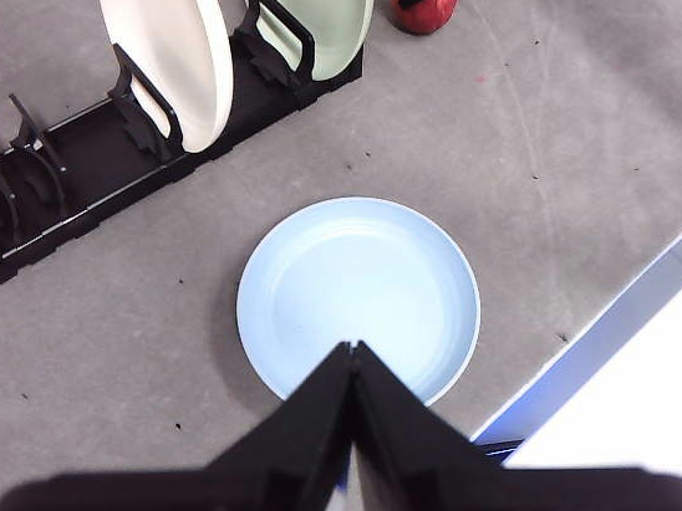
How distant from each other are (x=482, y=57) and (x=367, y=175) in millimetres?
204

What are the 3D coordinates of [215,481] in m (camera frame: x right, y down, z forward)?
(-0.012, 0.023, 0.057)

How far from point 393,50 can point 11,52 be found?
1.349ft

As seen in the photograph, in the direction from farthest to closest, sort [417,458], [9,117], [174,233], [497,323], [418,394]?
[9,117]
[174,233]
[497,323]
[418,394]
[417,458]

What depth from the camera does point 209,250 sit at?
0.509m

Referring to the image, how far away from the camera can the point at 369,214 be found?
1.674 ft

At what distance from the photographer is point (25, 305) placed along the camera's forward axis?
19.05 inches

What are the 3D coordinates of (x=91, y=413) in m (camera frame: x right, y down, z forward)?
(-0.193, 0.122, 0.445)

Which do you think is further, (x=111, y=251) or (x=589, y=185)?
(x=589, y=185)

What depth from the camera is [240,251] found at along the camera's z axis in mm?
509

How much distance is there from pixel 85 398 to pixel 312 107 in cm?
34.4

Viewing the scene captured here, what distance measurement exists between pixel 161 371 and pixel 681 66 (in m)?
0.623

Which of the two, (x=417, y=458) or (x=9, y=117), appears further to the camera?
(x=9, y=117)

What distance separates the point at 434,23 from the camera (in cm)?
61.3

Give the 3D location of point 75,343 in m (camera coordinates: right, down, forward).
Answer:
(-0.217, 0.072, 0.469)

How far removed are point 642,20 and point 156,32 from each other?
541mm

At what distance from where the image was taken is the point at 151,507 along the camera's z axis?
0.177 feet

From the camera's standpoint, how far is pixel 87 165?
0.539 metres

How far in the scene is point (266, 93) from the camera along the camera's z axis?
23.14 inches

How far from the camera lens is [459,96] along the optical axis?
59.5cm

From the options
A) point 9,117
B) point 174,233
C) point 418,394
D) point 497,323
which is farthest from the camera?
point 9,117

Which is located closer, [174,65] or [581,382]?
[581,382]

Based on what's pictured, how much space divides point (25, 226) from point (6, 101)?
17.2cm
